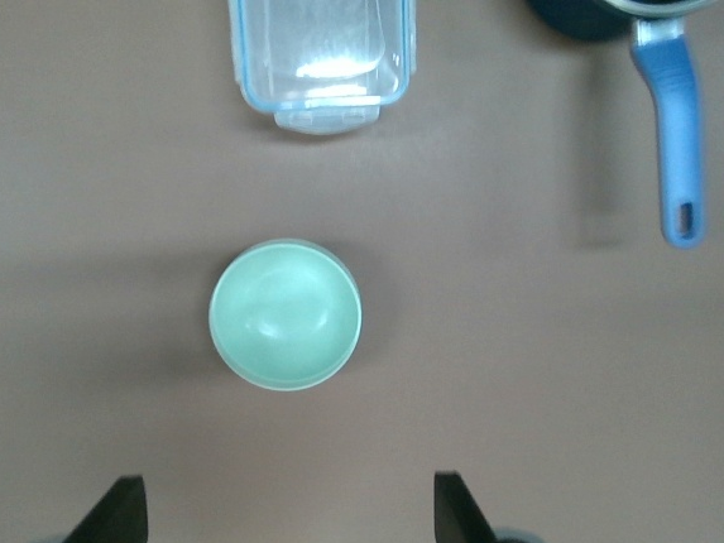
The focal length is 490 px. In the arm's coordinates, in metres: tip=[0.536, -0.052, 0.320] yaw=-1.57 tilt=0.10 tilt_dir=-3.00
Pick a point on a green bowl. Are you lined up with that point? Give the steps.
Green bowl: pixel (284, 303)
Where the gripper would land: (303, 299)
Error right in the picture ≈ -0.017 m
Error up in the picture ≈ -0.004 m
Picture right, in the arm's axes = (cos(yaw), sin(yaw)) = (cos(-1.57), sin(-1.57)) = (0.001, -1.000)
Picture up, in the arm's axes = (-sin(yaw), cos(yaw)) = (1.000, 0.001)
Move = error right * picture right + error up * picture up = -0.017 * (0.001, -1.000) + (-0.004) * (1.000, 0.001) = (-0.004, 0.017) m
New position = tip + move = (0.536, -0.052) + (-0.004, 0.017) = (0.532, -0.035) m
Distance to move = sqrt((-0.004)^2 + 0.017^2) = 0.017 m
Lined up (within 0.02 m)? 0.017 < 0.02, so yes
